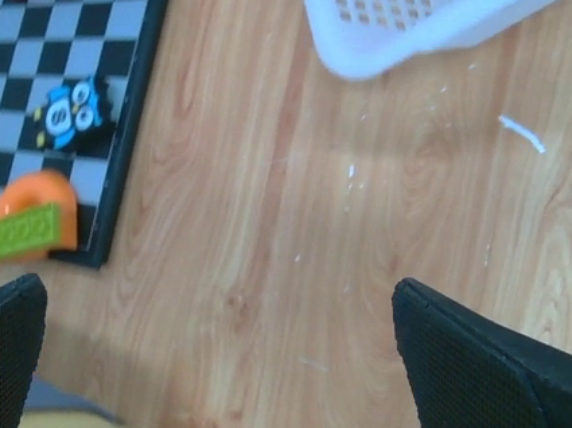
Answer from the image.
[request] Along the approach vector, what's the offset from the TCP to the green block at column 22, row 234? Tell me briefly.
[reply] Approx. 0.198 m.
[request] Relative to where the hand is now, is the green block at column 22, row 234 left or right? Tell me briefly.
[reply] Left, I think.
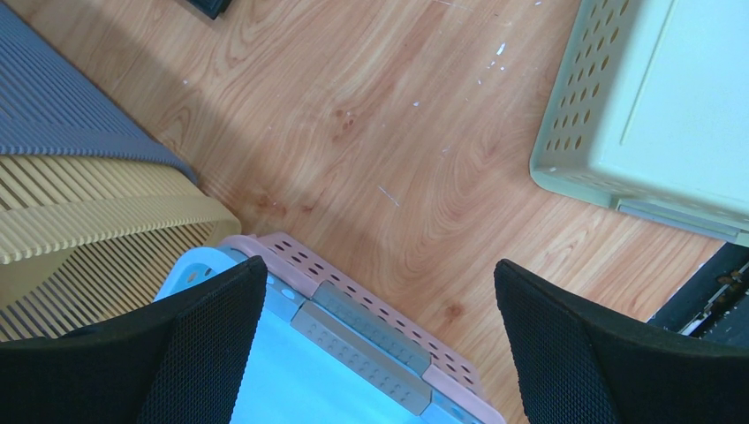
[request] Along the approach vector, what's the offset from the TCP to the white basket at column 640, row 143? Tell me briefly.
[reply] Approx. 0.071 m.
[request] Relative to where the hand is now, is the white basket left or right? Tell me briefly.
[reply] Right, I think.
